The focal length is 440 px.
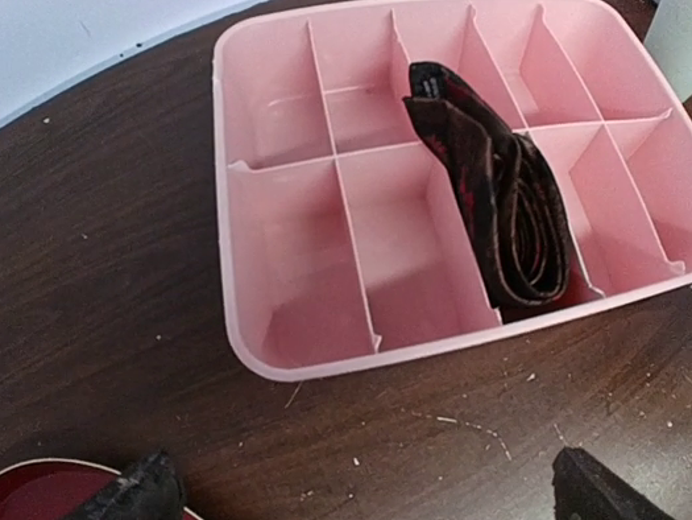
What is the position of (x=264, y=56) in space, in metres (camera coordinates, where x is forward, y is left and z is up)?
(0.291, 0.059, 0.145)

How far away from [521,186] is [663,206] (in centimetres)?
15.1

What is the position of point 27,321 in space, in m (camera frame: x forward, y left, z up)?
(0.288, 0.253, -0.049)

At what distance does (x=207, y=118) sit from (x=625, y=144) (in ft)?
1.083

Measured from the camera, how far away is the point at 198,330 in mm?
281

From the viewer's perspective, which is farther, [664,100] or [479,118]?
[664,100]

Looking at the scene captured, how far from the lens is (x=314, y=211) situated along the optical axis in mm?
292

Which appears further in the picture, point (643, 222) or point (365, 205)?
point (365, 205)

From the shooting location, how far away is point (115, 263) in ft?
0.988

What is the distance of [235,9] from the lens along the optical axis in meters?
0.402

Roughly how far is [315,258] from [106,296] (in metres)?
0.158

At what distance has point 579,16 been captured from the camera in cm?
28.6

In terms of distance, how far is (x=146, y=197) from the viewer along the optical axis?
32.0cm

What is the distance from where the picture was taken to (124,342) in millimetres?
280

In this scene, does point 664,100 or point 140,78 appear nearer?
point 664,100

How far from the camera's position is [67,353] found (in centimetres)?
27.8

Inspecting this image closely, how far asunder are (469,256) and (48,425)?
31.1 cm
